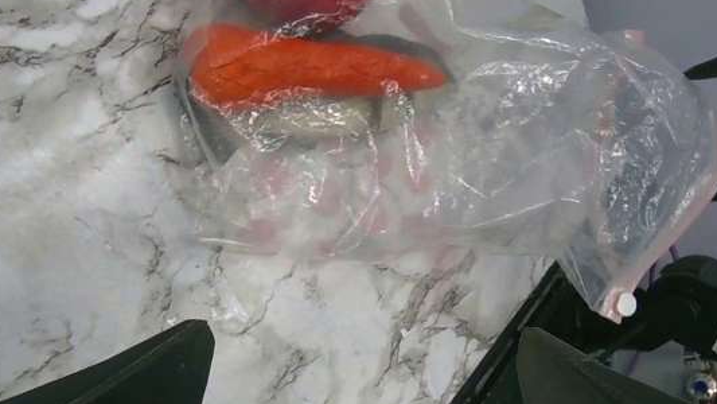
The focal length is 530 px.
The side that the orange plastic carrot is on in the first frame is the left.
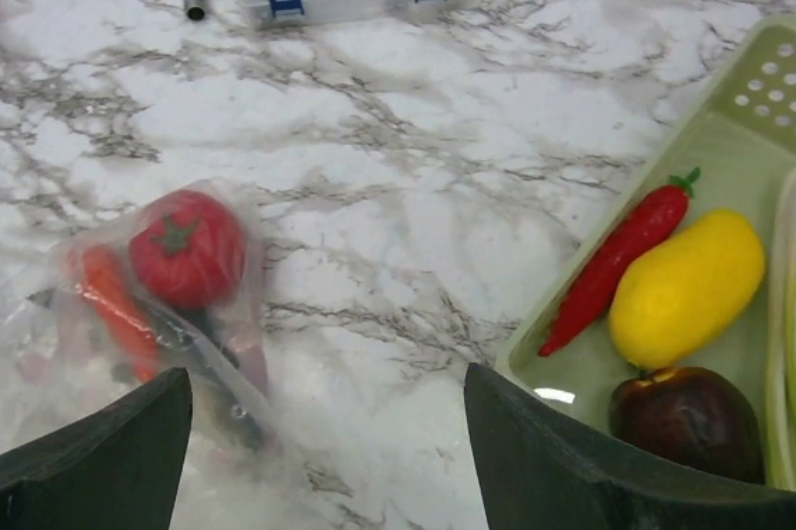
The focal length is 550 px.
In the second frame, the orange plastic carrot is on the left.
